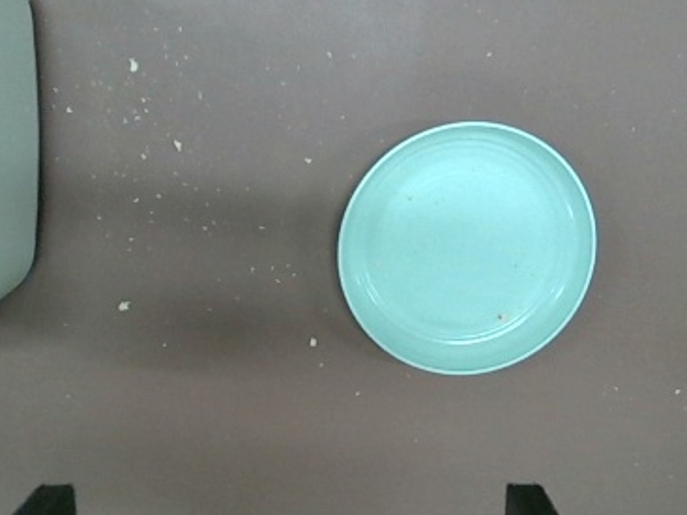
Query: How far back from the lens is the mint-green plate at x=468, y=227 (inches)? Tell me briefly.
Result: The mint-green plate at x=468, y=227 lies at roughly 22.2 inches from the camera.
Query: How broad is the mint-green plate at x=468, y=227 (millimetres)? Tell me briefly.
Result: The physical width of the mint-green plate at x=468, y=227 comes out to 198 millimetres.
